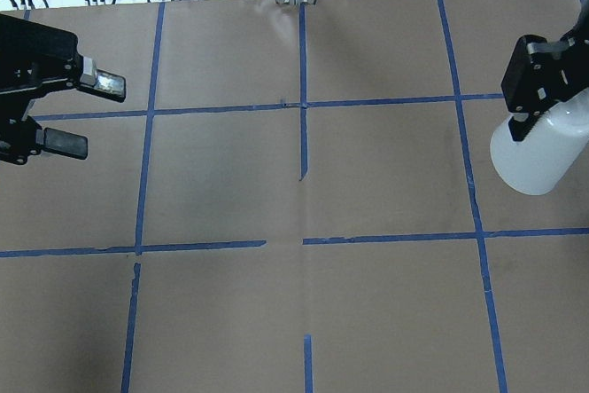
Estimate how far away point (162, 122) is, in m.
0.985
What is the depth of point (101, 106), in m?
0.999
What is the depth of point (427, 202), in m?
0.900
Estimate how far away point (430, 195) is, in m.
0.903
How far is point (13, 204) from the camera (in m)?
0.941
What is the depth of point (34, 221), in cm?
92.2
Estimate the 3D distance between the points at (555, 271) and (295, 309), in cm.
35.9
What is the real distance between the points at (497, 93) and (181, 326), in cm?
60.2
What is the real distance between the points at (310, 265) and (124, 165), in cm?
33.3
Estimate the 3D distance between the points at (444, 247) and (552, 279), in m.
0.149
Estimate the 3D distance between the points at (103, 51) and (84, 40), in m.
0.043
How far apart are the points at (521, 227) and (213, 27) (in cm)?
60.4
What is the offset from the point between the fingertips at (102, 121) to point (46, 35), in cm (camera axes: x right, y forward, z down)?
-1.4, -8.5, -4.4
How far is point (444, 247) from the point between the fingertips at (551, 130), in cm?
33.3
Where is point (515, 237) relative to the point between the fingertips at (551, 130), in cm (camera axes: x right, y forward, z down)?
8.3, 31.7, 8.7
